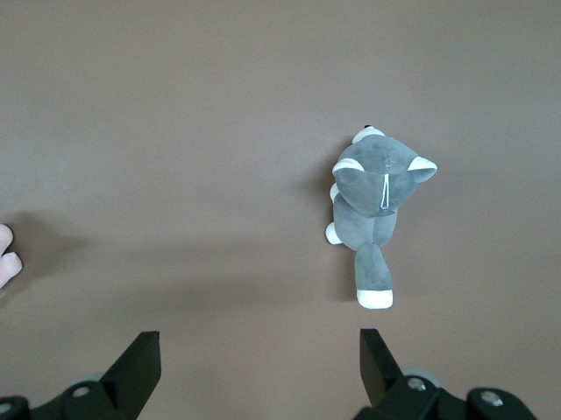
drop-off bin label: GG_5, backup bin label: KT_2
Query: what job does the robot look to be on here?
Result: Probably picking up a stuffed toy
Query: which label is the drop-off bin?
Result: GG_5
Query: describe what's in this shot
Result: A grey and white plush animal lies face down on a plain brownish surface, with black gripper fingers at the bottom and part of a pale object at the left edge.
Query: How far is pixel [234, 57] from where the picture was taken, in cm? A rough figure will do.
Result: 58 cm
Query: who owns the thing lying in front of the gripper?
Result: Can't tell who owns it from a photo.
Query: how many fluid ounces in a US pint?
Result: There are 16 US fluid ounces in a US pint.
